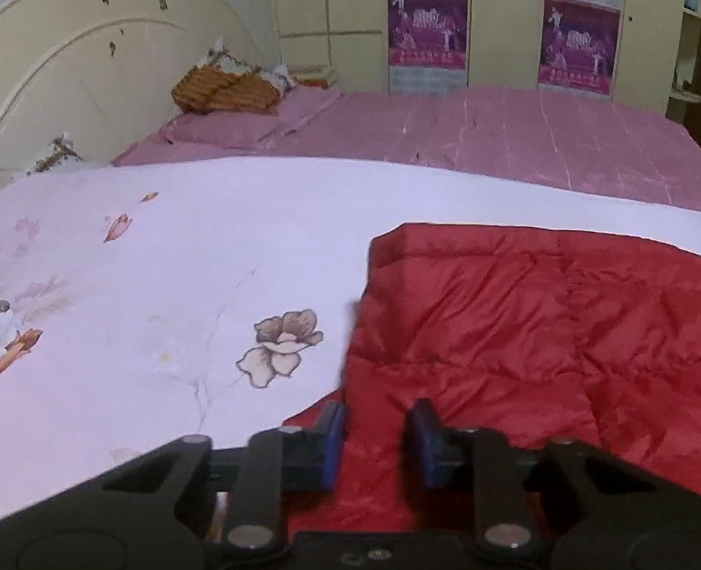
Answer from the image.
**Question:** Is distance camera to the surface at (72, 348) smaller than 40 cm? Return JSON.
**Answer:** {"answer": true}

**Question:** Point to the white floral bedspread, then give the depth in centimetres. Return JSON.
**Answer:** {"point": [126, 273], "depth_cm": 27.5}

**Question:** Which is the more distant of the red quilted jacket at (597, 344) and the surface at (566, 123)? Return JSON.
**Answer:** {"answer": "surface at (566, 123)"}

